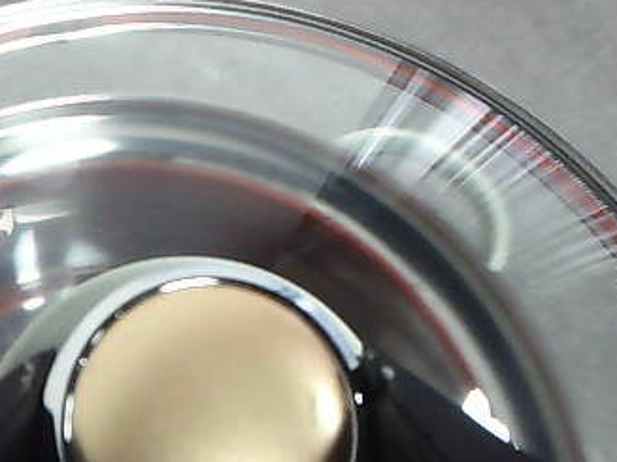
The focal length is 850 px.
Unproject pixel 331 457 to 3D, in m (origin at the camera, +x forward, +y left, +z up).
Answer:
(0.109, -0.003, -0.028)

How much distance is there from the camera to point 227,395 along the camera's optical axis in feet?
0.36

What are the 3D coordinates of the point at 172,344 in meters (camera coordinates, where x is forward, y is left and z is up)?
(0.111, 0.018, -0.015)

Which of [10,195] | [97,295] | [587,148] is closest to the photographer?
[97,295]

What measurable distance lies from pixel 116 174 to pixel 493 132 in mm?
88

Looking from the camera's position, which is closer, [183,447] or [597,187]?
[183,447]

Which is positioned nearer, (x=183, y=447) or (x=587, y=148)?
(x=183, y=447)

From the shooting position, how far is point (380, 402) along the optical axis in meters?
0.11

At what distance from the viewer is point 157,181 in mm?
200

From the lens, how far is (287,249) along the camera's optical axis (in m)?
0.20

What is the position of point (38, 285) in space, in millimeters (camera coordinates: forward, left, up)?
(193, 62, -13)

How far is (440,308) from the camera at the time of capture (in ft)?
0.67

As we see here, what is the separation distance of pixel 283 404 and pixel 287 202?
0.10m

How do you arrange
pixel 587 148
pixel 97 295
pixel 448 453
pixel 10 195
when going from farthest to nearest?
pixel 587 148, pixel 10 195, pixel 97 295, pixel 448 453

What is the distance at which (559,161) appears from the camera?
20.2cm

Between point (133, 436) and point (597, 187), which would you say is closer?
point (133, 436)

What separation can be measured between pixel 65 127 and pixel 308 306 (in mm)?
102

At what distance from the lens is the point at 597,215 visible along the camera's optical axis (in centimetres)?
20.1

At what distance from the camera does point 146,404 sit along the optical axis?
10.7 cm

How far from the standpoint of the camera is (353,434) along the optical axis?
0.11 meters

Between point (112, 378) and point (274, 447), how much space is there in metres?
0.02

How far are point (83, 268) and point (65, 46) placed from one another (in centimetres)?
5.3

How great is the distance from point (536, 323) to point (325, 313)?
100 mm
